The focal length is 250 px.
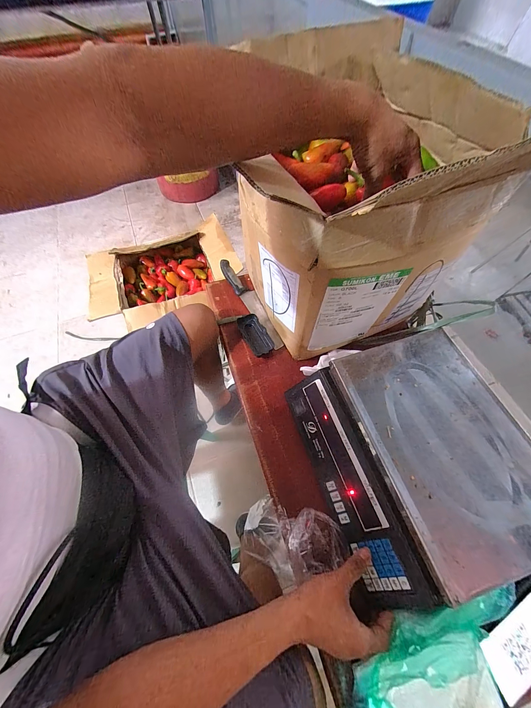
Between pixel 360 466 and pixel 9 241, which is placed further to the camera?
pixel 9 241

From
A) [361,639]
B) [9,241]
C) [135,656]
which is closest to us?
[135,656]

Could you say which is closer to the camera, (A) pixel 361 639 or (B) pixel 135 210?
(A) pixel 361 639

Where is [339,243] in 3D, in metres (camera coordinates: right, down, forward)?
(0.092, -0.138, 0.316)

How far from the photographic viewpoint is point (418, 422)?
395mm

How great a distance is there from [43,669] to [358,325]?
622 millimetres

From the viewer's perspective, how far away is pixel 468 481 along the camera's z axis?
354 mm

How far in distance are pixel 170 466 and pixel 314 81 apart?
1.867 ft

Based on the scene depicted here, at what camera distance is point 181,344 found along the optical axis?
498 millimetres

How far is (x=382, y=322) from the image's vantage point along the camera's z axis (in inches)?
20.50

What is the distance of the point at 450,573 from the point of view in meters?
0.308

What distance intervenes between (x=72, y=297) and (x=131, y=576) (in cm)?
140.9

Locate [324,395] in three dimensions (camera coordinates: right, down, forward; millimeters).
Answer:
(106, 74, 455)

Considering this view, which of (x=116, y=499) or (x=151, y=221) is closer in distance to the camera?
(x=116, y=499)

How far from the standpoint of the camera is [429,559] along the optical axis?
31.8 cm

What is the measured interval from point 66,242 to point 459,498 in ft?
6.540

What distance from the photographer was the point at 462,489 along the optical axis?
34.9cm

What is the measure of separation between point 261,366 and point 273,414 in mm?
115

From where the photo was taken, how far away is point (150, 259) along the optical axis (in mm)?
1045

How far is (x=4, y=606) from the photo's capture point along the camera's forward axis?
223 millimetres

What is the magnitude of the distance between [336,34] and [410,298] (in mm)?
460

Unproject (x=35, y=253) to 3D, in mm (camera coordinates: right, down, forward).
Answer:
(-1318, -578, 1451)

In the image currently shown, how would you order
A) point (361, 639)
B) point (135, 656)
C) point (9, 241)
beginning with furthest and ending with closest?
point (9, 241)
point (361, 639)
point (135, 656)
